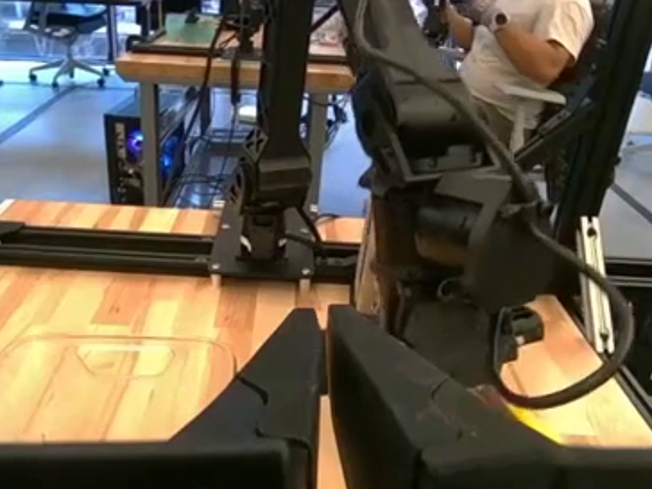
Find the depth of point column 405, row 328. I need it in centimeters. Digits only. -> 40.4
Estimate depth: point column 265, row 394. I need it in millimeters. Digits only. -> 70
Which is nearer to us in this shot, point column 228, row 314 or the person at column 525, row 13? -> point column 228, row 314
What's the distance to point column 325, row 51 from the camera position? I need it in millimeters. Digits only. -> 2052
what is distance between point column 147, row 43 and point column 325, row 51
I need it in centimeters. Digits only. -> 63.0
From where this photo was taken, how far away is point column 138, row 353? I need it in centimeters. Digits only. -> 56.6
